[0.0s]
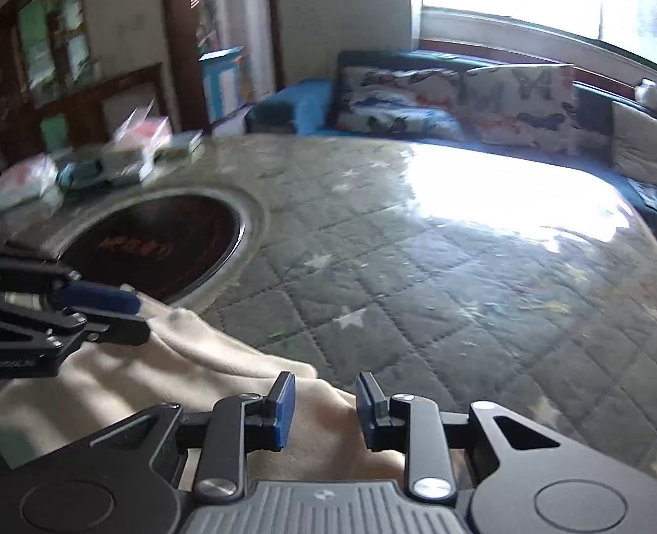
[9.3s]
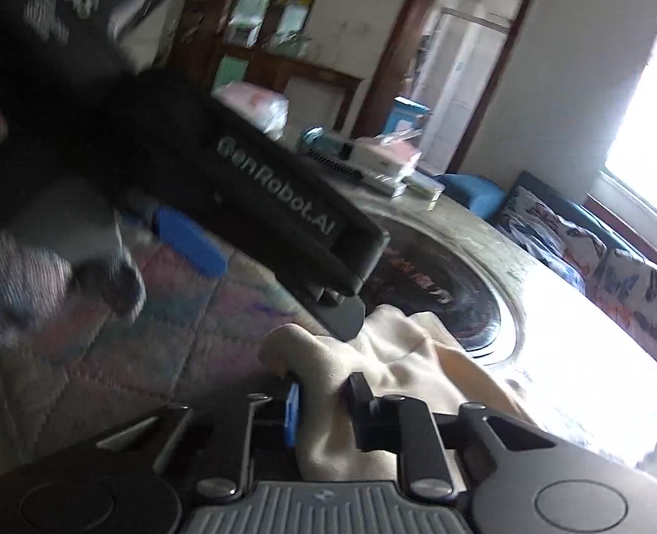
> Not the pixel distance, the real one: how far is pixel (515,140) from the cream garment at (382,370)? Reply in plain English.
distance from pixel (515,140) to the cream garment at (382,370) is roughly 218.8 cm
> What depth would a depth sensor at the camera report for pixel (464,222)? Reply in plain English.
The distance between the lens and pixel (464,222) is 57.4 cm.
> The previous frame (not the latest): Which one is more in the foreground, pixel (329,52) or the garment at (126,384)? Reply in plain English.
Of pixel (329,52) and the garment at (126,384), the camera is closer to the garment at (126,384).
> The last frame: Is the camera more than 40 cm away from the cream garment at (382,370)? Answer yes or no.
no
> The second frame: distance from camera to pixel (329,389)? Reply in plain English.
Pixel (329,389) is at a depth of 14.1 cm.
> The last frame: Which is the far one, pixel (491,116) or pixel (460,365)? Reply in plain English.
For pixel (491,116) versus pixel (460,365), the deeper object is pixel (491,116).
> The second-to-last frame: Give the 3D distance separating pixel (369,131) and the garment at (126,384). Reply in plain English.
Between pixel (369,131) and the garment at (126,384), the distance is 160.2 cm.
